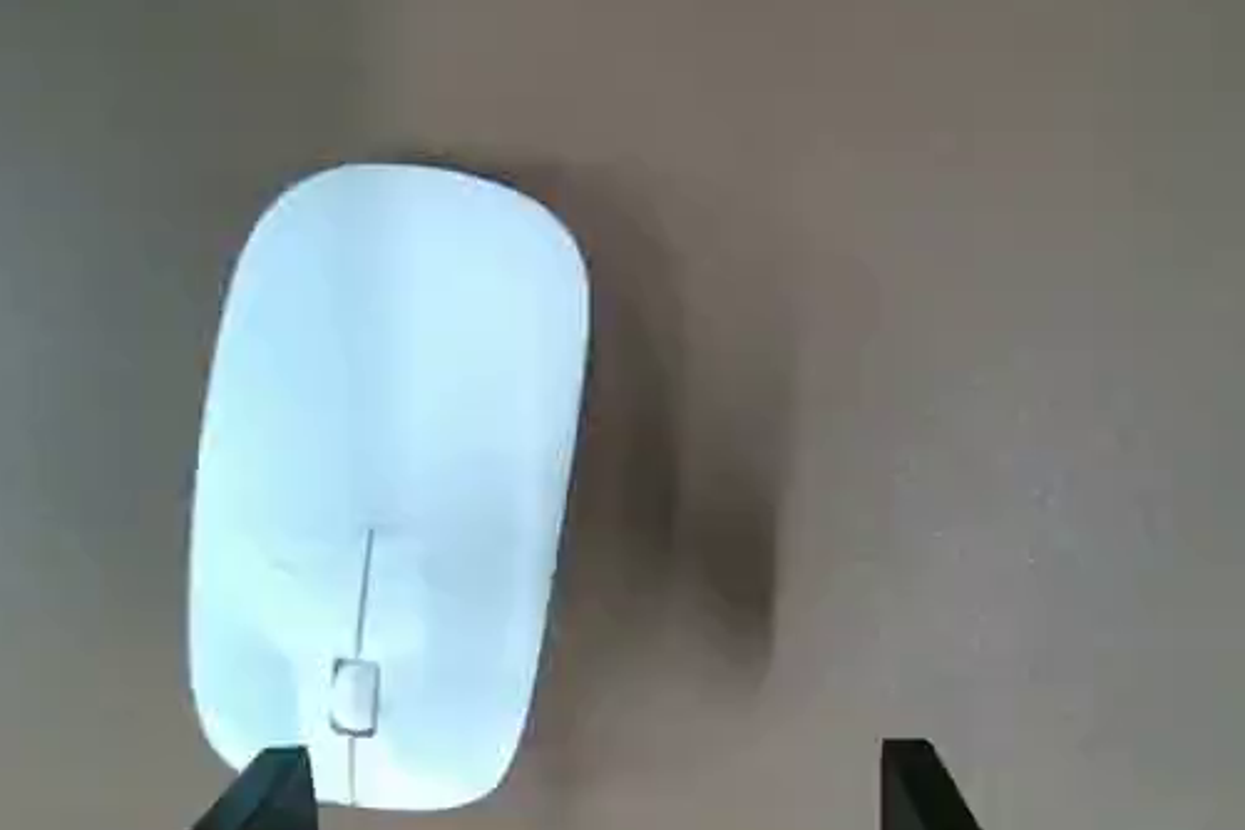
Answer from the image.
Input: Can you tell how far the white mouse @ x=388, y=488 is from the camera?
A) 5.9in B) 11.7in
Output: A) 5.9in
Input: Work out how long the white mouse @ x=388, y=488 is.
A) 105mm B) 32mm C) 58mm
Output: A) 105mm
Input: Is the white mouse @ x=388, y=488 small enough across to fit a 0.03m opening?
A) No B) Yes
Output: A) No
